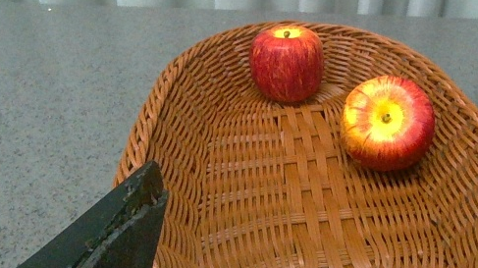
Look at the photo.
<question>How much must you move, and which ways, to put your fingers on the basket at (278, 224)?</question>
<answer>1 centimeter left, 14 centimeters down, 10 centimeters forward.</answer>
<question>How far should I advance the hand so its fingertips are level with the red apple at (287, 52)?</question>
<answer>Roughly 23 centimeters.</answer>
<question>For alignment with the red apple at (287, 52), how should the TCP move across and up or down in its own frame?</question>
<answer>It's 1 centimeter left and 8 centimeters down in the gripper's frame.</answer>
